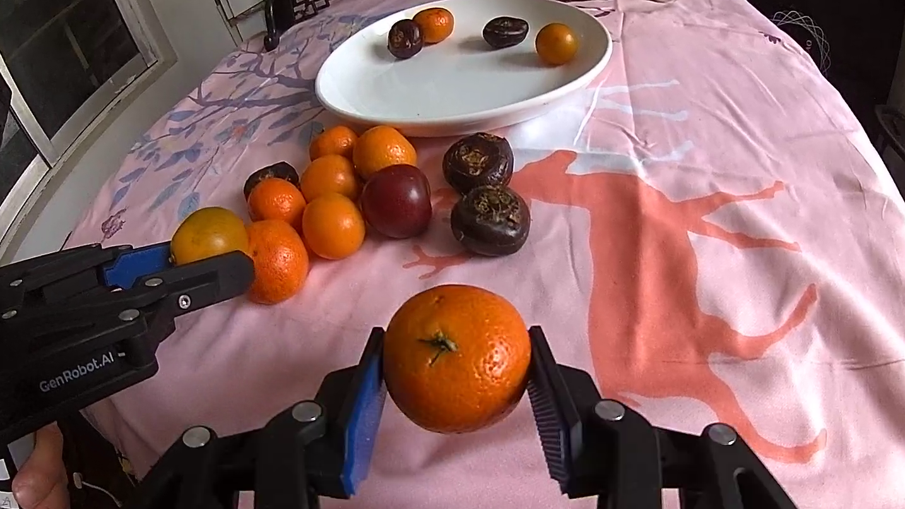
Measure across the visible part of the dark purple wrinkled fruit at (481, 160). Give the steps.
Actual size: about 4.1 cm
Edge pixels: (443, 169), (512, 154)
Apparent size = sqrt((512 - 443)^2 + (169 - 154)^2) = 71 px
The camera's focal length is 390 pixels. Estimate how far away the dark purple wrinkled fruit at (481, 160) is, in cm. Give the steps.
Depth = focal length * actual size / apparent size = 390 * 4.1 / 71 = 22.5 cm
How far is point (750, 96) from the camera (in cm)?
23.9
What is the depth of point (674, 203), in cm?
19.1
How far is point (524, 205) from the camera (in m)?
0.195
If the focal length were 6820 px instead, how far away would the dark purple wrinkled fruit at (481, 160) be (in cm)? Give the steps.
Depth = focal length * actual size / apparent size = 6820 * 4.1 / 71 = 393.8 cm
